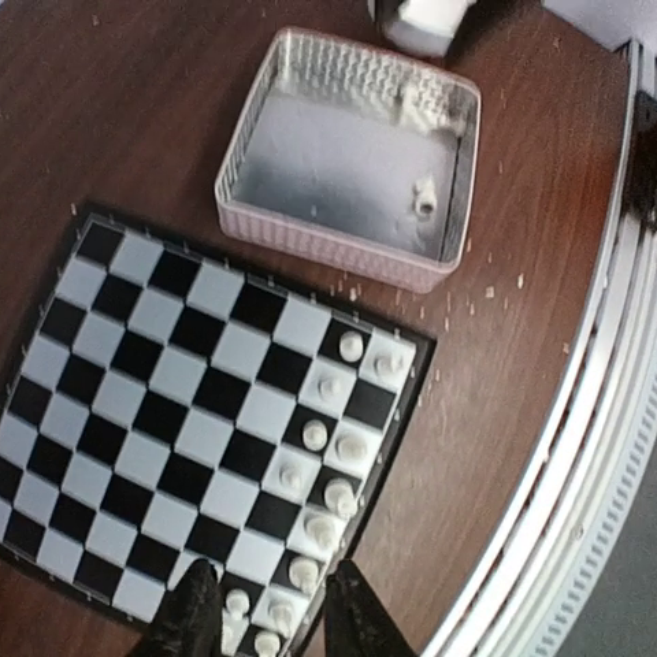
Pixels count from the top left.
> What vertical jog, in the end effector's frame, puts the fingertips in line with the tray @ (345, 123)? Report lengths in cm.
10.7 centimeters up
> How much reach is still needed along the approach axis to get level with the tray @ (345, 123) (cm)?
33.1 centimeters
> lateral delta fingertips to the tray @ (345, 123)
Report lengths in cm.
5.9 centimeters to the right
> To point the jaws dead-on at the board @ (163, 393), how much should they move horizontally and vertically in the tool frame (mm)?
74 millimeters to the left, 70 millimeters down
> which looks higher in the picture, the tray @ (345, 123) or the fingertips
the tray @ (345, 123)
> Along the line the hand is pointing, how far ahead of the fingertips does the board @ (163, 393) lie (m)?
0.199 meters
